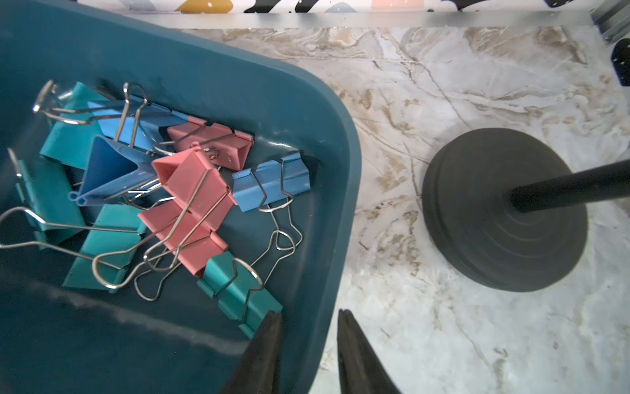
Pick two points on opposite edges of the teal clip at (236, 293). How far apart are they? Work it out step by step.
True size ≈ 2.7 cm
Edge pixels: (220, 309), (253, 277)
Size in the image = √((253 − 220)² + (309 − 277)²) = 46 px
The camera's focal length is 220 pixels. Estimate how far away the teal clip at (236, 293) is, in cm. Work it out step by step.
Distance = focal length × true size / size in the image = 220 × 2.7 / 46 = 12.9 cm
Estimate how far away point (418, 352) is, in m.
0.15
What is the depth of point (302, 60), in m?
0.19
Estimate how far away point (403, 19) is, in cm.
21.9
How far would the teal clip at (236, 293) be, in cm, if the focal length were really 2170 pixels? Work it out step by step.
Distance = focal length × true size / size in the image = 2170 × 2.7 / 46 = 127.4 cm
